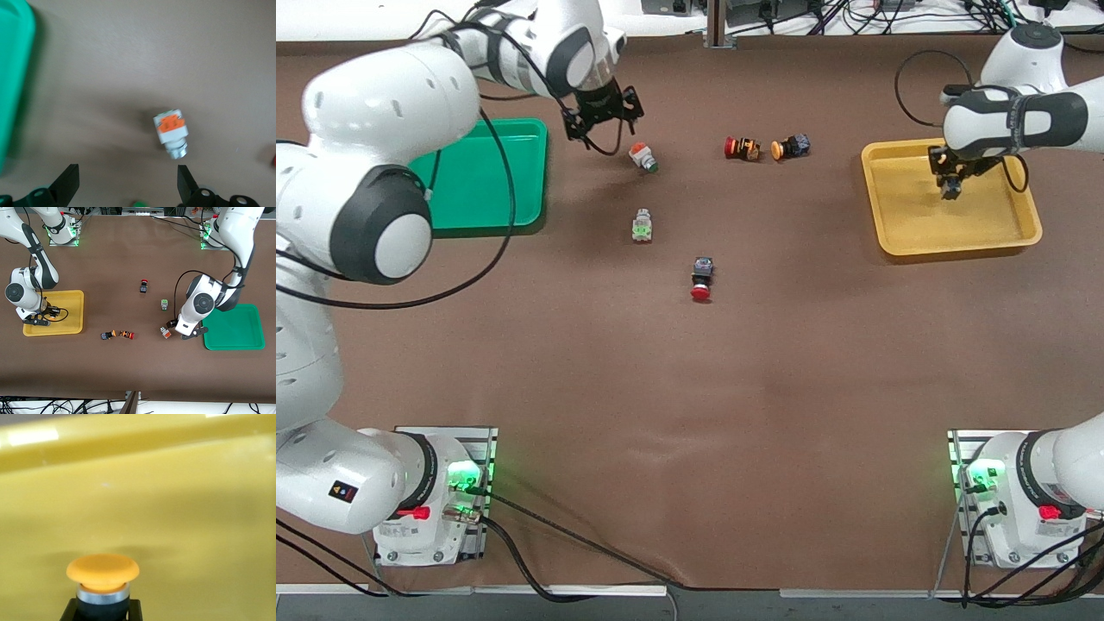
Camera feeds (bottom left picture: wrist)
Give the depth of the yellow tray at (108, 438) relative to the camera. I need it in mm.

Around 154 mm.

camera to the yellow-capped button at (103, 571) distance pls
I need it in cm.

Maybe 12.8 cm.

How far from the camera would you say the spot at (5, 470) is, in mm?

Its depth is about 166 mm.

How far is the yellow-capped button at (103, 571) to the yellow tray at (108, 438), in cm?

Best guess: 8.0 cm.

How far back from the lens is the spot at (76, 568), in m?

Somewhere near 0.128 m.

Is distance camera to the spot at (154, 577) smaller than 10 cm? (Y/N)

N

